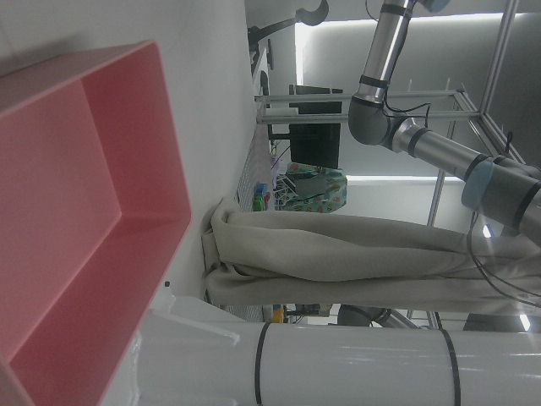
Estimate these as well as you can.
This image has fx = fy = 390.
Operator: Estimate the camera's range to the pink basket at (x=84, y=211). Measure in centimetres.
Robot: Approx. 46.1 centimeters
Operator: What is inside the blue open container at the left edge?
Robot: The container is pink, and no contents are visible.
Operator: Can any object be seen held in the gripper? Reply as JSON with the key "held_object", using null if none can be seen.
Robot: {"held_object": null}
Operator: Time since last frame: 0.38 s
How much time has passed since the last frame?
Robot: 0.38 s
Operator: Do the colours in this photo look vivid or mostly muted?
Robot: Mostly muted
